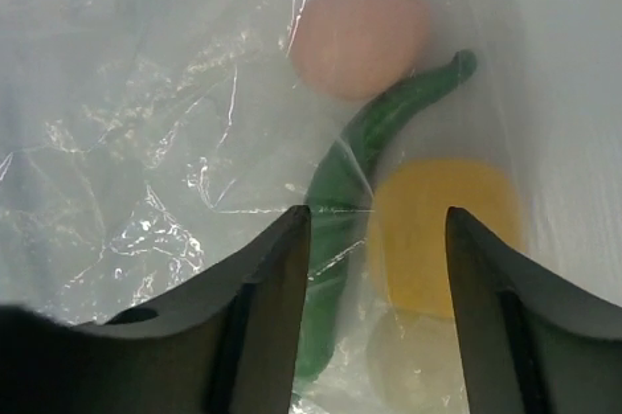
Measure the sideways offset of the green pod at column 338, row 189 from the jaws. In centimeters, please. 1.8 to the left
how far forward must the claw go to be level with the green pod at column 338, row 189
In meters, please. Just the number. 0.056
